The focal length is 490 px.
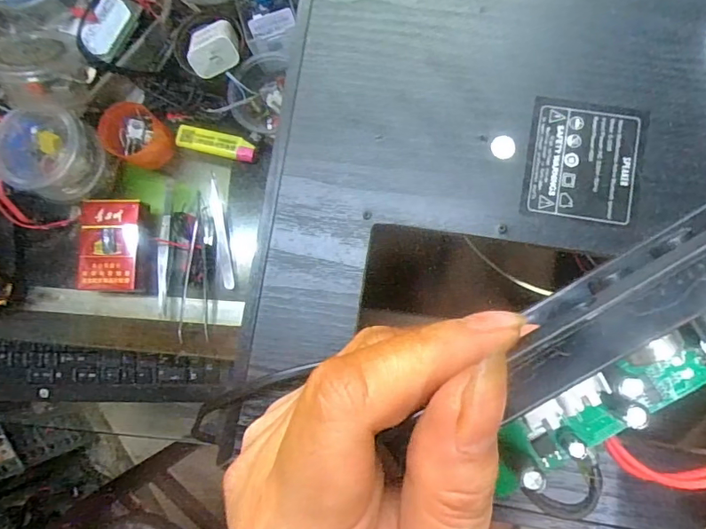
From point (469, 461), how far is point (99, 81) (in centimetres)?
51.7

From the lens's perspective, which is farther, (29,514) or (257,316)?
(29,514)

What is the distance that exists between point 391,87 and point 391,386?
0.155 metres

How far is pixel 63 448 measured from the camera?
114.2cm

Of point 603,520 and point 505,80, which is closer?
point 603,520

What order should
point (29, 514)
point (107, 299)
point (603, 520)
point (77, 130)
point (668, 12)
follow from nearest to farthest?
point (603, 520), point (668, 12), point (77, 130), point (107, 299), point (29, 514)

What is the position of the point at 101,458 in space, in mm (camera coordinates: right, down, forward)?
(-628, 487, 1263)

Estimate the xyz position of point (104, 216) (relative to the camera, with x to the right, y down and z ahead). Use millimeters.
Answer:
(-237, -46, 481)

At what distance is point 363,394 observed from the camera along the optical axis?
107 mm

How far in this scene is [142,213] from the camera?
19.16 inches

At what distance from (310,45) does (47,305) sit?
41.5 centimetres

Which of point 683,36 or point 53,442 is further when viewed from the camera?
point 53,442

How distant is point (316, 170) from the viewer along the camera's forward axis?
22.0 centimetres

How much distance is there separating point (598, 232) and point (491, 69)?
0.283 feet

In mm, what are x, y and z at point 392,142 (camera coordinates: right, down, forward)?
(18, -54, 218)

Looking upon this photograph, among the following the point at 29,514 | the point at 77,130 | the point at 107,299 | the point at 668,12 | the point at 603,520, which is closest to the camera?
the point at 603,520

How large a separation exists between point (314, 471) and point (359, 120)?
0.518 ft

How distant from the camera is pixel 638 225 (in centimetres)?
20.4

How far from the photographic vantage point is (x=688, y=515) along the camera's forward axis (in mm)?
191

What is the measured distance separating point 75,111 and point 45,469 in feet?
3.111

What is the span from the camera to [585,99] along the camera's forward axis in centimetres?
21.3

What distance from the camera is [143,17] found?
46.7 cm

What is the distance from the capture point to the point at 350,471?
107mm
